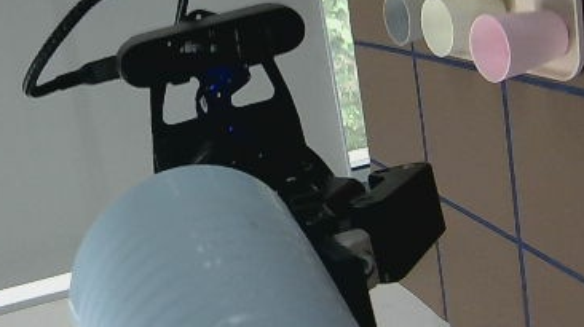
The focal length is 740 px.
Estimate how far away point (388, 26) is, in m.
1.059
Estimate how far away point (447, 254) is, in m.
1.230
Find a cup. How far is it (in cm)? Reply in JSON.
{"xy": [512, 43], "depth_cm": 79.6}
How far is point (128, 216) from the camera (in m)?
0.253
